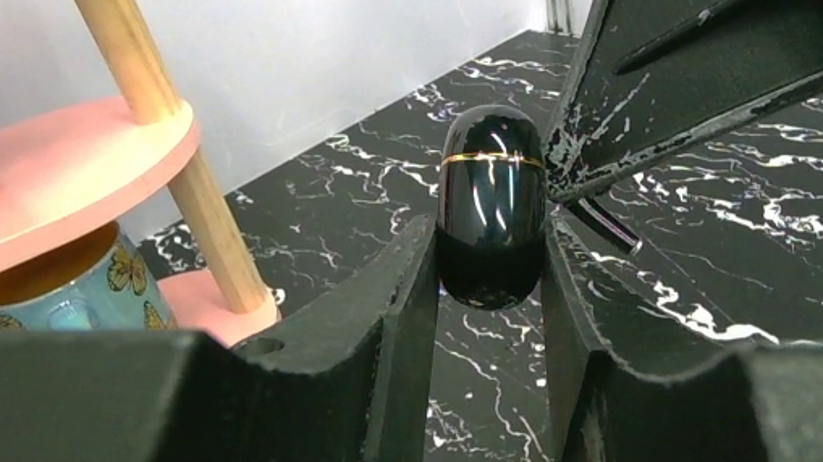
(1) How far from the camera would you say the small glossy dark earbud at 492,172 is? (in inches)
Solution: 4.9in
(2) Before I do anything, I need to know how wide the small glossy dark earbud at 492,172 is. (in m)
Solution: 0.022m
